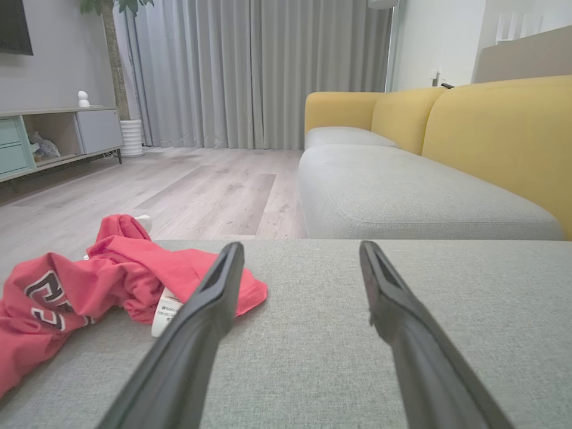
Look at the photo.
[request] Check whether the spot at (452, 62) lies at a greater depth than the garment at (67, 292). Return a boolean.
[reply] true
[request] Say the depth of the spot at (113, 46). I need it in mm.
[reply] around 2819 mm
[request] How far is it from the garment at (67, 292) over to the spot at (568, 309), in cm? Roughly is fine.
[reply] around 46 cm
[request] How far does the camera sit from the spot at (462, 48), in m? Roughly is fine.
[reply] around 1.76 m
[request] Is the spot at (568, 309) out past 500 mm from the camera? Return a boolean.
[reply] false
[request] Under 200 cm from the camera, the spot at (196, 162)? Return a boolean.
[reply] false
